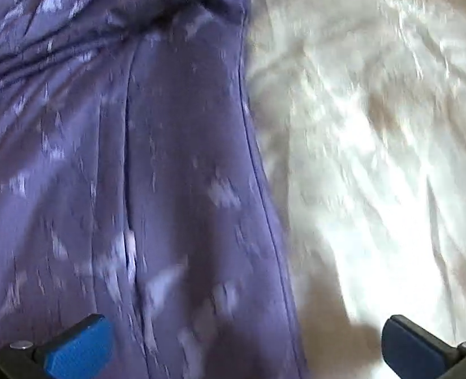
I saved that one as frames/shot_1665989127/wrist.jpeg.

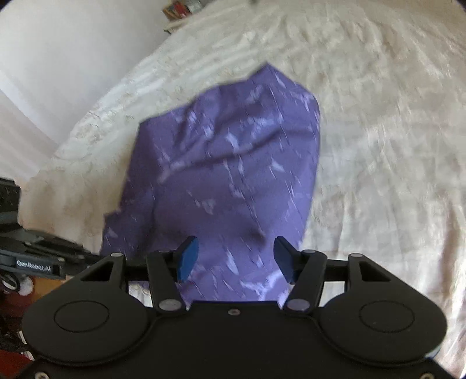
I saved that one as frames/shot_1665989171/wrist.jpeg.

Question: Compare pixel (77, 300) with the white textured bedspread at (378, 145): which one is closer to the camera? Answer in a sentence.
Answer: Pixel (77, 300) and the white textured bedspread at (378, 145) differ in depth, and the closer of them is pixel (77, 300).

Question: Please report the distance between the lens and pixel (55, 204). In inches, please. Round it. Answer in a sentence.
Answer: Pixel (55, 204) has a depth from the camera of 15 inches.

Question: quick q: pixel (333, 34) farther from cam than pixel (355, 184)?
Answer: Yes

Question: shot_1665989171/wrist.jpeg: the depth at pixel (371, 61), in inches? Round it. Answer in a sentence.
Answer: Pixel (371, 61) lies at roughly 12 inches from the camera.

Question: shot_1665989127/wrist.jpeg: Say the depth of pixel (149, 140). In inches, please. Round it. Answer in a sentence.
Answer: Measured from the camera, pixel (149, 140) is 8 inches away.

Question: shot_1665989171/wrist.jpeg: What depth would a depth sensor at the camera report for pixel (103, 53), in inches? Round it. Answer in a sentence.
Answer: The distance between the lens and pixel (103, 53) is 39 inches.

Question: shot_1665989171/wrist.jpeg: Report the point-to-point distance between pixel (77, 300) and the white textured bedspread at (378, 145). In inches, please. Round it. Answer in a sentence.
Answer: A string stretched from pixel (77, 300) to the white textured bedspread at (378, 145) would measure 13 inches.

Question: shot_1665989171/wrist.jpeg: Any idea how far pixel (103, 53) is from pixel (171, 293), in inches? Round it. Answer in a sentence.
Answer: A string stretched from pixel (103, 53) to pixel (171, 293) would measure 62 inches.

